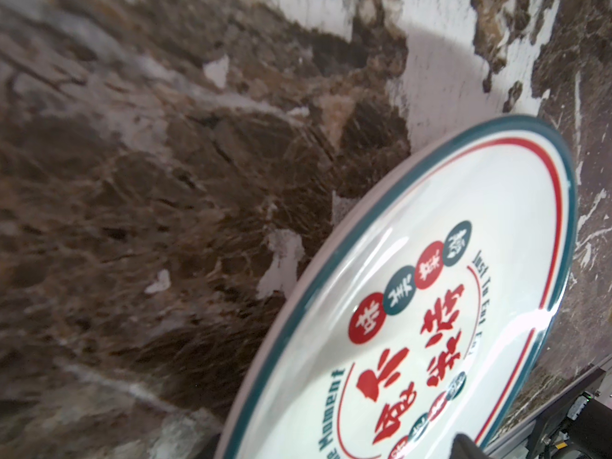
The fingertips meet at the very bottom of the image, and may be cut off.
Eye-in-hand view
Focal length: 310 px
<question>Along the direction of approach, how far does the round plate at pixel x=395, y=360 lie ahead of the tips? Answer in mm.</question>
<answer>44 millimeters</answer>
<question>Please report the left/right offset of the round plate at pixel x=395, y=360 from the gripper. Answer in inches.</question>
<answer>1.0 inches to the right</answer>
